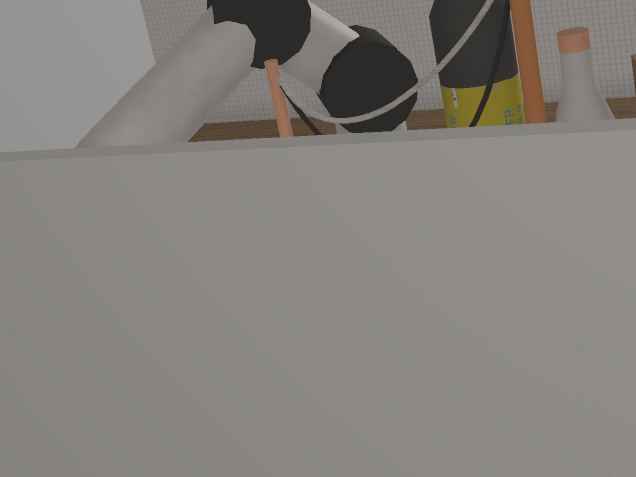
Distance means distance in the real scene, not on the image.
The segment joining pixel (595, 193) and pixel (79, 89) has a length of 4.3 m.
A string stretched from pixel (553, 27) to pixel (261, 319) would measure 1.1 m.
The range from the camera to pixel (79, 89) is 4.8 m.
